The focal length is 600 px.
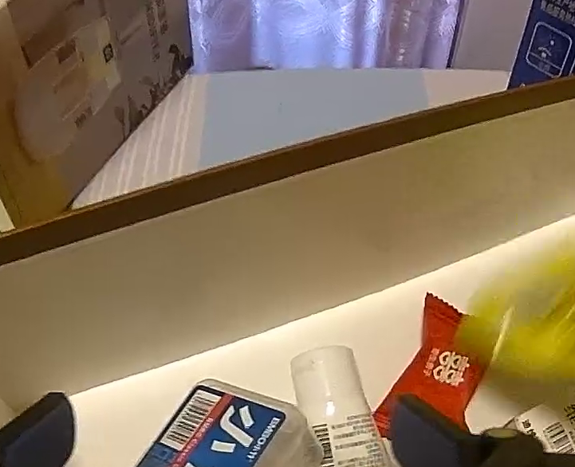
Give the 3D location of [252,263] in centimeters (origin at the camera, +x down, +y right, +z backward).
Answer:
(1.1, -1.3, -22.2)

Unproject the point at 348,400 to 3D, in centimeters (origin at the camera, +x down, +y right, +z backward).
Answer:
(6.6, 2.5, -23.1)

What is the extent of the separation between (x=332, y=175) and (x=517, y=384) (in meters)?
0.13

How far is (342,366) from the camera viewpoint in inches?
9.37

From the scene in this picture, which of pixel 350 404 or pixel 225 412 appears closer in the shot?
pixel 225 412

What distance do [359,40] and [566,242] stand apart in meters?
1.13

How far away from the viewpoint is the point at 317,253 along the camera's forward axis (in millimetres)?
236

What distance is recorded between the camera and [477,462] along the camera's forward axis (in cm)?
10.2

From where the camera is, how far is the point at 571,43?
10.94 inches

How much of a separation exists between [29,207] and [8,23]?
100mm

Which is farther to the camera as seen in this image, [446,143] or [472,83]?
[472,83]

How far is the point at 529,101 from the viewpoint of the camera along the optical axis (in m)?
0.22

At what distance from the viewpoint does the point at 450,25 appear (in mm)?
1319

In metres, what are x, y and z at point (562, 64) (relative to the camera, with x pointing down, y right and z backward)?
(-0.092, 0.150, -0.290)

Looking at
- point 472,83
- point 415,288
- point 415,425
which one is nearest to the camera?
point 415,425

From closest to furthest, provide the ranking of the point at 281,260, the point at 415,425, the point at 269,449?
the point at 415,425 → the point at 269,449 → the point at 281,260

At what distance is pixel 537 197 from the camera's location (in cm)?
28.2

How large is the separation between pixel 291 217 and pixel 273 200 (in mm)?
13

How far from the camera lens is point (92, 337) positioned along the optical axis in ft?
0.71

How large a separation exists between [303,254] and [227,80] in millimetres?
195

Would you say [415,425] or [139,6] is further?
[139,6]

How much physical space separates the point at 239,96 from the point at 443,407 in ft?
0.77

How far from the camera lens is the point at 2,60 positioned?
229 millimetres
